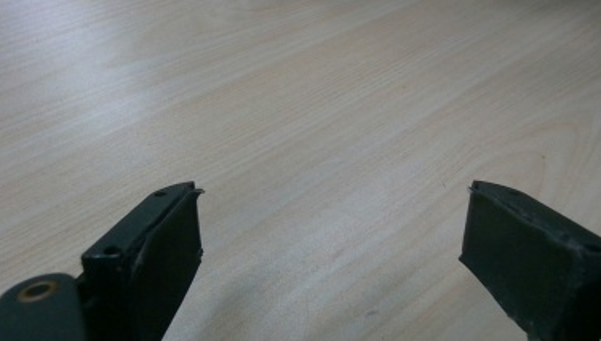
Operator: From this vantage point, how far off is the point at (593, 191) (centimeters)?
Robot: 14.4 cm.
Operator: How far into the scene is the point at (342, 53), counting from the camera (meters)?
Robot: 0.204 m.
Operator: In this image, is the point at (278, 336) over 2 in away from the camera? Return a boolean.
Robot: True
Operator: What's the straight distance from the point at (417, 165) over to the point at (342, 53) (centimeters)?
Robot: 8.8 cm.
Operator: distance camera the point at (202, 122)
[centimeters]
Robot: 16.9 cm.
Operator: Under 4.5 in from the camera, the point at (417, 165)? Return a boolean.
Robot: False
